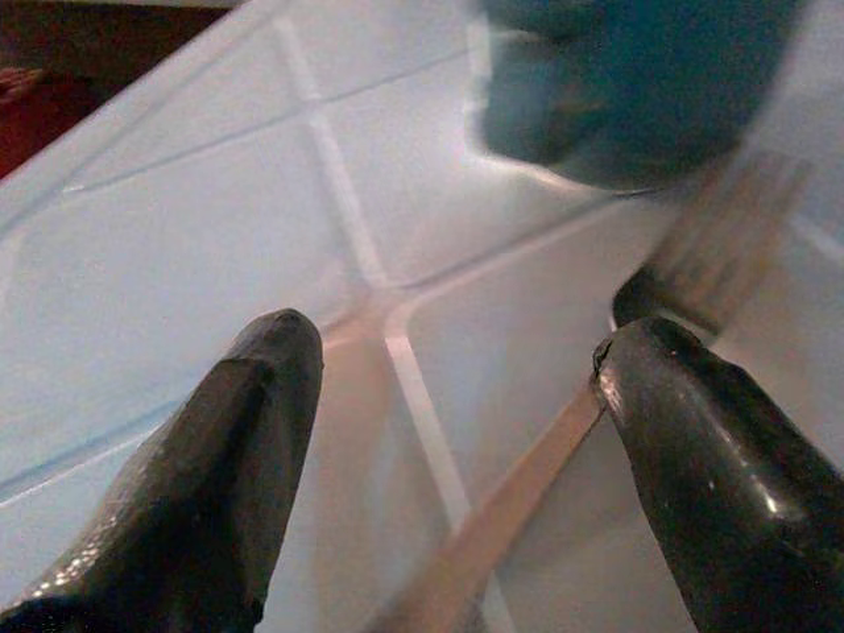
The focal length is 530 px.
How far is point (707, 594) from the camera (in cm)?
6.8
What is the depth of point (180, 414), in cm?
6.7
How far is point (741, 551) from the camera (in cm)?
6.2
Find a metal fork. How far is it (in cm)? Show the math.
Location: (710, 257)
Edge pixels: (678, 220), (758, 281)
Apparent span = √((758 - 678)² + (281 - 220)²) = 101 px
True span ≈ 2.3 cm
Distance from the camera = focal length × true span / apparent span = 530 × 2.3 / 101 = 12.1 cm
